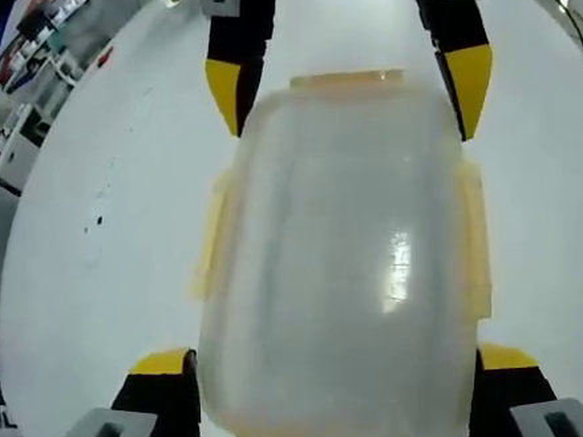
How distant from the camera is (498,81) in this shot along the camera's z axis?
0.598ft

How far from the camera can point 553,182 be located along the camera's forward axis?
0.453ft

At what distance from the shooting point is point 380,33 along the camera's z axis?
24.8cm

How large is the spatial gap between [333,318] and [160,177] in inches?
8.47

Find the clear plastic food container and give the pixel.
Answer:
(339, 286)

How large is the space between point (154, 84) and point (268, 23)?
0.336m

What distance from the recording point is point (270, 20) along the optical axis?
11.5 cm

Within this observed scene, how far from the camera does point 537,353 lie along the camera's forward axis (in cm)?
10.7

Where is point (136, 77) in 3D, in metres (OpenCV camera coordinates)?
(-0.292, -0.250, 0.409)

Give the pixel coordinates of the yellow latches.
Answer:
(474, 239)

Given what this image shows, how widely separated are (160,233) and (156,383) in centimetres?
18.0

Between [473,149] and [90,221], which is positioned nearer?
[473,149]

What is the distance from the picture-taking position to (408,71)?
21.5 centimetres

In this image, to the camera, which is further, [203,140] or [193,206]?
[203,140]

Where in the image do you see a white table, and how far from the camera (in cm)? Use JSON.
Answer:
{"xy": [100, 246], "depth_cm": 26.4}

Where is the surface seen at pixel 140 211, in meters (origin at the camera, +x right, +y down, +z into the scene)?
(-0.154, -0.007, 0.256)

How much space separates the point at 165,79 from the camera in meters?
0.353

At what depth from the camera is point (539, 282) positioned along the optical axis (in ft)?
0.400

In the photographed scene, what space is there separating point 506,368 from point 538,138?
191 millimetres

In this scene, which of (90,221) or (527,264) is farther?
(90,221)
